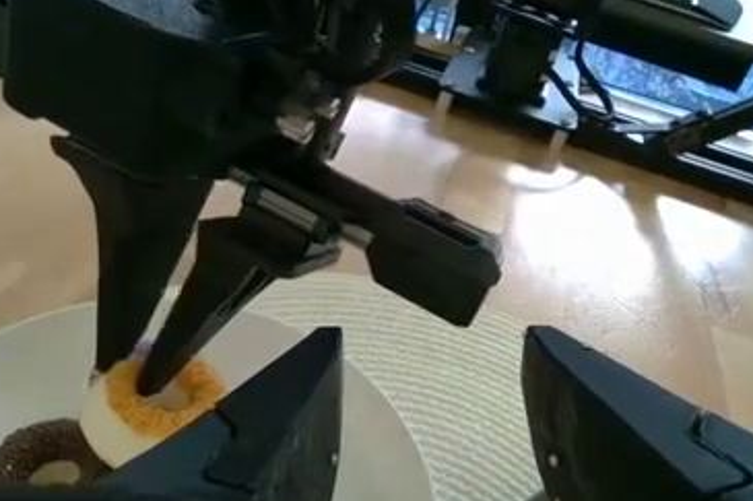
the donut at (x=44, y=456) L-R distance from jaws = 11.7 cm to the left
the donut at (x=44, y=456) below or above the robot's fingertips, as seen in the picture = below
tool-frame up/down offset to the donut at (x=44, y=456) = 8.4 cm down
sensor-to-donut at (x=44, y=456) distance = 21.7 cm
